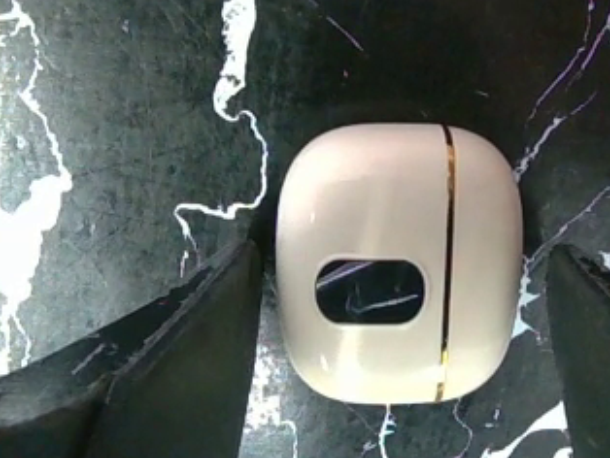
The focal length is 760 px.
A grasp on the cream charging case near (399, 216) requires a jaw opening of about 4.3 cm.
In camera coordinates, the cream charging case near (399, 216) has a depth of 13.0 cm.
